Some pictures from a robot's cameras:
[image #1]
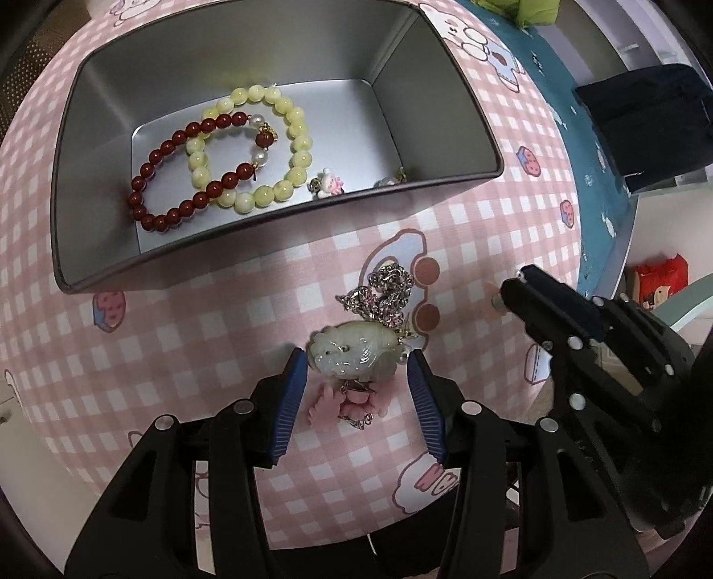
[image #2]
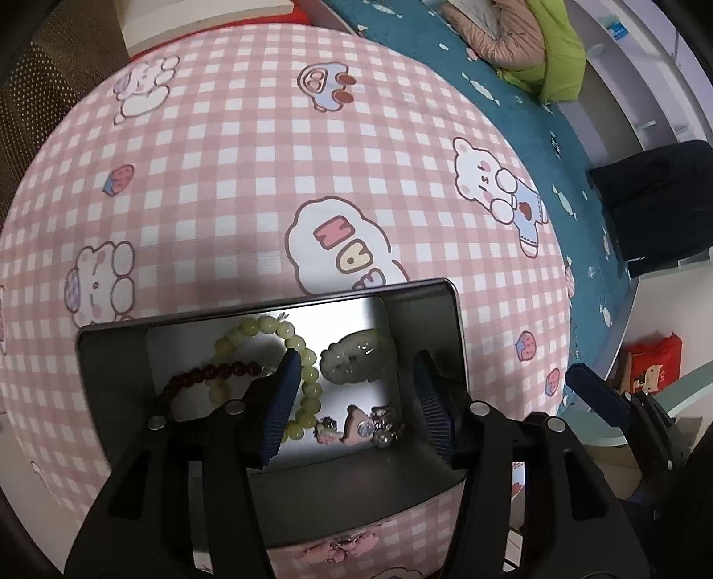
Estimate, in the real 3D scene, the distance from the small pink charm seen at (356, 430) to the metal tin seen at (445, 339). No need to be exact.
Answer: 8 cm
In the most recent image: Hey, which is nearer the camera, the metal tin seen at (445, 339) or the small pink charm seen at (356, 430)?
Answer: the metal tin
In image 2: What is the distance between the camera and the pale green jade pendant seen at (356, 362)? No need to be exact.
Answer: 15 cm
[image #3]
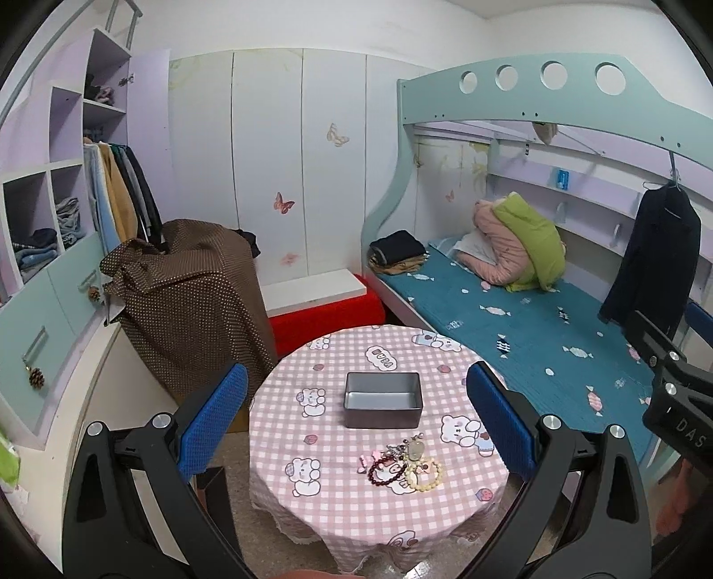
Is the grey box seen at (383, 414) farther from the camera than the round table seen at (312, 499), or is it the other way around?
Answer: the grey box
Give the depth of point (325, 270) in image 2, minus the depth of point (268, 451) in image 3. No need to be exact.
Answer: -28 cm
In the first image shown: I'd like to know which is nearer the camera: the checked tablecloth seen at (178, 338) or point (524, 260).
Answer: the checked tablecloth seen at (178, 338)
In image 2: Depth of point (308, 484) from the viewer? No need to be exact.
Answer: 11 cm
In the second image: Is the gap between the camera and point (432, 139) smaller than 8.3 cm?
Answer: no
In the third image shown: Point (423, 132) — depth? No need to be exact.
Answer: 163 cm
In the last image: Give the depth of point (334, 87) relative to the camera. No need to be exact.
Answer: 130 cm
